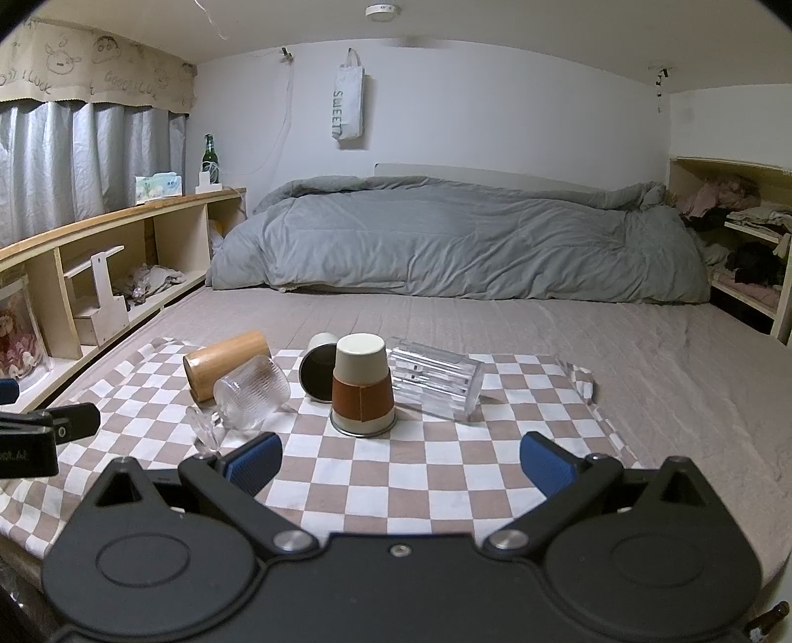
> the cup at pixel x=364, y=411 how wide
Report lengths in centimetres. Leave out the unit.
6.8
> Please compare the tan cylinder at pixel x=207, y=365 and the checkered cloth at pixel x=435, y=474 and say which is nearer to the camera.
checkered cloth
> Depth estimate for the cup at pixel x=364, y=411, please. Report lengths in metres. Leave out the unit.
0.417
